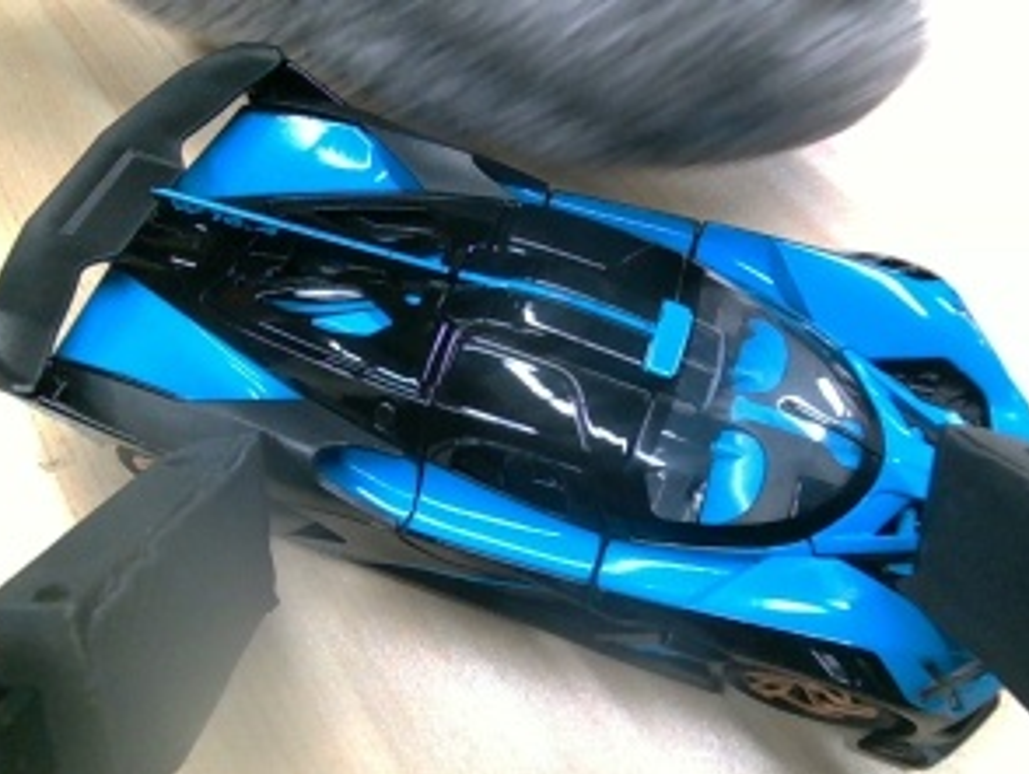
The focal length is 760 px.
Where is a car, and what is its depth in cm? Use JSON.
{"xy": [600, 404], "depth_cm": 9.2}
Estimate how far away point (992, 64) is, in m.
0.178
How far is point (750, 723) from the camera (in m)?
0.106
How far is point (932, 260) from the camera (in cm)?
14.8
